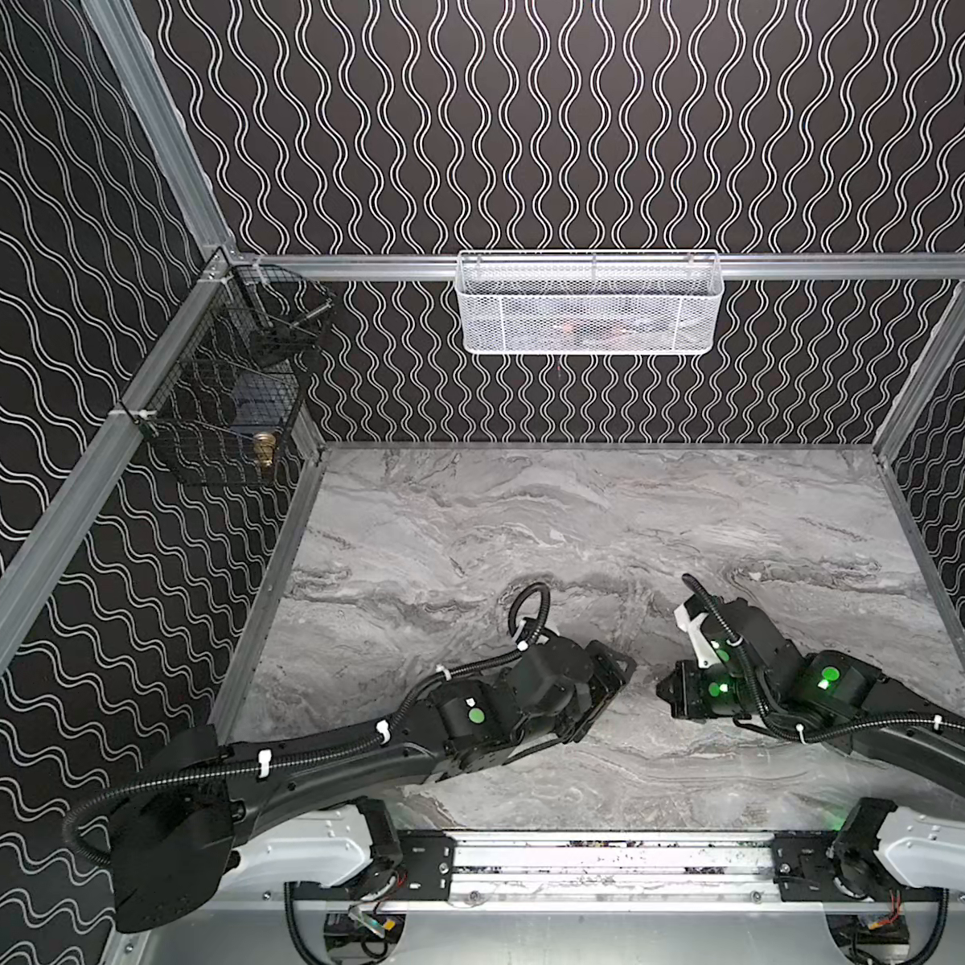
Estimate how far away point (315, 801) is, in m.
0.474
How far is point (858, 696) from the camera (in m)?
0.542
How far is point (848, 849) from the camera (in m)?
0.664
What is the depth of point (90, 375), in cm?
67.8
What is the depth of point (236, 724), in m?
0.889
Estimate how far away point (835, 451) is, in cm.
122.2
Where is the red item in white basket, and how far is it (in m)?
(568, 327), 0.973 m
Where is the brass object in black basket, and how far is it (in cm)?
(260, 446), 82.8 cm
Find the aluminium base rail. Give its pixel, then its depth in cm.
(533, 870), 76.8 cm
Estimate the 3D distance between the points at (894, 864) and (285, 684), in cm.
82.4
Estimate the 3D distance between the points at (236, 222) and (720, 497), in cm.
92.7
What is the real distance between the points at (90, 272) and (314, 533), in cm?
52.5
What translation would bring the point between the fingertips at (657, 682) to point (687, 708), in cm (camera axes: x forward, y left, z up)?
-11.0, -1.7, 0.2
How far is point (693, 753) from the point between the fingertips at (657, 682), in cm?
14.7
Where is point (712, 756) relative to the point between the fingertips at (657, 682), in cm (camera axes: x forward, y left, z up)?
6.0, -8.6, -12.2
